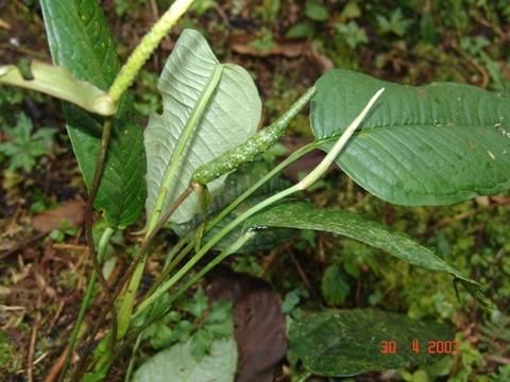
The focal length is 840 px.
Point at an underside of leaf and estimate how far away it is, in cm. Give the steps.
Location: (213, 123)
Endpoints: (172, 221), (213, 53)
Span in the image = sqrt((213 - 172)^2 + (221 - 53)^2) = 173 px
Actual span ≈ 13.8 cm
Distance = focal length * actual span / span in the image = 840 * 13.8 / 173 = 67.0 cm
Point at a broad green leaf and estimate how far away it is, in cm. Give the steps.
Location: (359, 233)
Endpoints: (268, 208), (489, 301)
Span in the image = sqrt((489 - 268)^2 + (301 - 208)^2) = 240 px
Actual span ≈ 16.9 cm
Distance = focal length * actual span / span in the image = 840 * 16.9 / 240 = 59.1 cm
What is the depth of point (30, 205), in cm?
88.8
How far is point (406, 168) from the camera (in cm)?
64.4
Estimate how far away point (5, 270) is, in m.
0.837
